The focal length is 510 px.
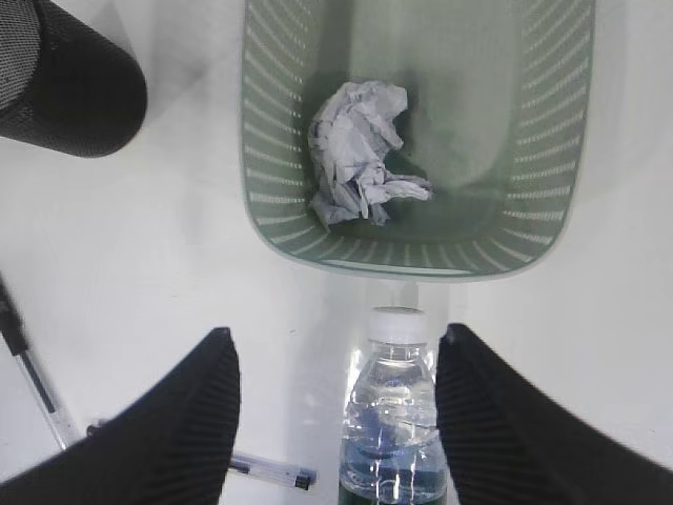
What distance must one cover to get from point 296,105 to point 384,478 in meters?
0.216

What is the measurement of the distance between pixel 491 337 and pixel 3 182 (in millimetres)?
345

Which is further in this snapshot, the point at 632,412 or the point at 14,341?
the point at 14,341

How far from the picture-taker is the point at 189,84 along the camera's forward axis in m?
0.344

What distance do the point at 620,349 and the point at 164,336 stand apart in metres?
0.286

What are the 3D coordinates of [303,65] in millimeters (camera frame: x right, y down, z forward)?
(-22, -104, 321)

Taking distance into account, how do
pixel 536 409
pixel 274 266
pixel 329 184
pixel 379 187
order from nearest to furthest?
pixel 536 409 < pixel 379 187 < pixel 329 184 < pixel 274 266

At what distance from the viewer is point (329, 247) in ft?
0.924

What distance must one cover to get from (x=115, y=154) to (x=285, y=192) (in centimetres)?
14.0

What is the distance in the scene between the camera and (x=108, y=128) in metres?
0.322

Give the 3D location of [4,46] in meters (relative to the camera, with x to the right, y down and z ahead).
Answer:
(-0.163, -0.091, 0.254)

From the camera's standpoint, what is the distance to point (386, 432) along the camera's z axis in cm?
27.5

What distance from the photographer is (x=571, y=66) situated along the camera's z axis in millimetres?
241

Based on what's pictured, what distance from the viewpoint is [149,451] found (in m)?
0.071

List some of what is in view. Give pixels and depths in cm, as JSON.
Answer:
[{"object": "basket", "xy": [274, 158], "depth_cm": 27.9}, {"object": "pen holder", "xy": [62, 89], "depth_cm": 26.8}, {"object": "crumpled waste paper", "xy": [358, 156], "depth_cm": 27.5}]

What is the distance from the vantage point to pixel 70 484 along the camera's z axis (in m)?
0.063

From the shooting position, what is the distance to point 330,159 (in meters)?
0.288

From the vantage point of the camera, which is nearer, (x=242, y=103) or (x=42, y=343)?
(x=242, y=103)
